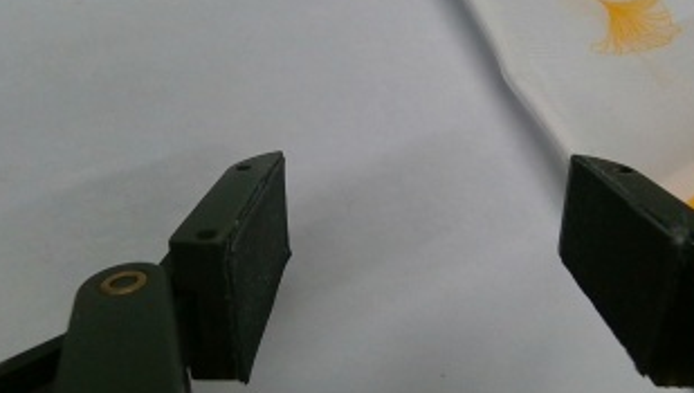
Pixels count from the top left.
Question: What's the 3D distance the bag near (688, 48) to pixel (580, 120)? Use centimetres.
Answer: 7.3cm

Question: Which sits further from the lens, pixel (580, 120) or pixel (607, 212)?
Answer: pixel (580, 120)

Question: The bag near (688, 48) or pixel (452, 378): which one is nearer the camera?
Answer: pixel (452, 378)

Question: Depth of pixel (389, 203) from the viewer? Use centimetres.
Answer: 15.0cm

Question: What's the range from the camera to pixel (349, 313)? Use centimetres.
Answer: 13.8cm

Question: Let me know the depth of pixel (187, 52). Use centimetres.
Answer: 15.5cm

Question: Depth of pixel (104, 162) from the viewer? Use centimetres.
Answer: 14.0cm

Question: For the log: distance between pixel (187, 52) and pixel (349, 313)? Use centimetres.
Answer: 9.5cm

